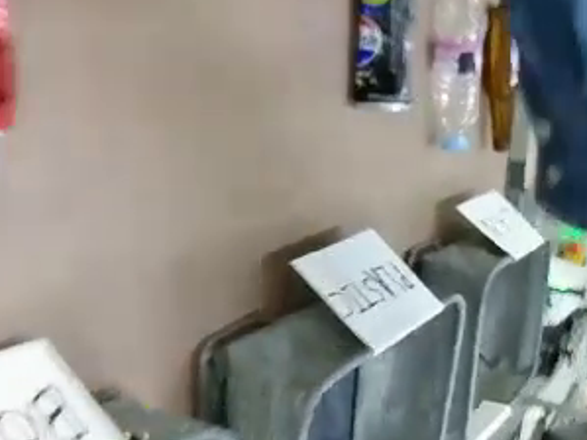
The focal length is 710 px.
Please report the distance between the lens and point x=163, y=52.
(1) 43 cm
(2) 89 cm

1

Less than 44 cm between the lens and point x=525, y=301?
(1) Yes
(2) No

2

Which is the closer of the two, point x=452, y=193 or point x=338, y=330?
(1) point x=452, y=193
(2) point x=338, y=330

2

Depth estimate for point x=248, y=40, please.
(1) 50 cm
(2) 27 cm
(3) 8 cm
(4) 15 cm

1

